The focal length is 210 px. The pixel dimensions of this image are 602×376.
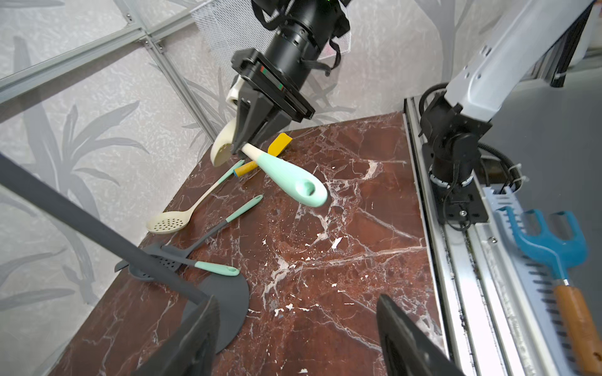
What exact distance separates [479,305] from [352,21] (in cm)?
60.9

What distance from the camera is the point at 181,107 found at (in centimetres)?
78.3

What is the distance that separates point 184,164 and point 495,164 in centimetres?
88.6

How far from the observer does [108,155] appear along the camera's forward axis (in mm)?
569

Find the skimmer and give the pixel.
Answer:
[287, 175]

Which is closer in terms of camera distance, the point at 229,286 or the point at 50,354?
the point at 229,286

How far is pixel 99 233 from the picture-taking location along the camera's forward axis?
0.783 feet

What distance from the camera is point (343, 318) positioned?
0.321 m

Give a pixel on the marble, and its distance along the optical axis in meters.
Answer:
(325, 261), 0.389 meters

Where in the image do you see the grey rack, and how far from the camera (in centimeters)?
[81, 221], 22.5 centimeters

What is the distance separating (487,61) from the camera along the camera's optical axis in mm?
266

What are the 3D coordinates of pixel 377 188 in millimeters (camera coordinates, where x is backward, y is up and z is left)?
(-459, -3, -170)

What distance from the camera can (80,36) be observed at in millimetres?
527

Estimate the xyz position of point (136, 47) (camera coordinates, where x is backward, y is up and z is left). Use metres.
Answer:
(-0.649, 0.403, 0.502)

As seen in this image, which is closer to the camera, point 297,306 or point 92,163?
point 297,306

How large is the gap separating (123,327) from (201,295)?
231 millimetres

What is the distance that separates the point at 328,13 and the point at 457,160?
0.280m

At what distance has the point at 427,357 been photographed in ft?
0.203

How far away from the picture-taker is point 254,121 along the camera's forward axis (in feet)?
0.796

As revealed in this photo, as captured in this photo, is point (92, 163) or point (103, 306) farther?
point (92, 163)
